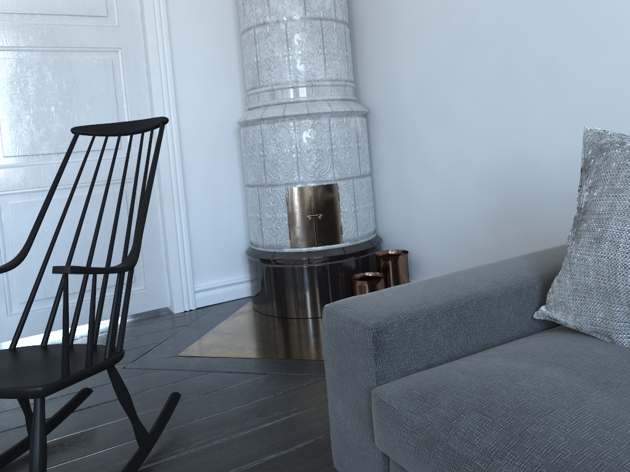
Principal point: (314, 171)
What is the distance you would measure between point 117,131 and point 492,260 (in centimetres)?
161

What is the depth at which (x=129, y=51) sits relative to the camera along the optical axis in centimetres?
299

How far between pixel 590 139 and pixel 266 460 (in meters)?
1.21

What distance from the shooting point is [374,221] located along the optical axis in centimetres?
301

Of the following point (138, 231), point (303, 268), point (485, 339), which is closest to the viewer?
point (485, 339)

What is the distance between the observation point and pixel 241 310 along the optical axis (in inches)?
116

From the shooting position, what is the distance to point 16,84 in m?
2.73

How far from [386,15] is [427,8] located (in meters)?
0.32

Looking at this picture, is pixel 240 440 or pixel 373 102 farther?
pixel 373 102

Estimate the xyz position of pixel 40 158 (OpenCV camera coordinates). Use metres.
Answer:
(-1.41, -0.07, 2.78)

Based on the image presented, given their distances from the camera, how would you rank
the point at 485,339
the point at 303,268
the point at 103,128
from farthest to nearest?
the point at 303,268
the point at 103,128
the point at 485,339

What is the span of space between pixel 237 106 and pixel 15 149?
119cm

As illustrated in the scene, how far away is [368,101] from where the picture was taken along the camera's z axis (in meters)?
3.04

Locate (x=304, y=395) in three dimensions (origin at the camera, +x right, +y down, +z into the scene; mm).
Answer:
(-37, 777, 1878)

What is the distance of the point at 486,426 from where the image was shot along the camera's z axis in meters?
0.89

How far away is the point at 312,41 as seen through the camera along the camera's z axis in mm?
2750

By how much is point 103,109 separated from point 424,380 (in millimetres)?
2418

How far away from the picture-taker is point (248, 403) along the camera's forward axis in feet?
6.09

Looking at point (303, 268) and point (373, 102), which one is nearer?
point (303, 268)

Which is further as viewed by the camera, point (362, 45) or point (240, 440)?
point (362, 45)

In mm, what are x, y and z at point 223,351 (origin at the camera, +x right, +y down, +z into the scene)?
(-400, 786, 2358)

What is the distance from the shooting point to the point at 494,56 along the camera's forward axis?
87.4 inches

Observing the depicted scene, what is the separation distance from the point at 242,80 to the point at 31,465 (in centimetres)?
241
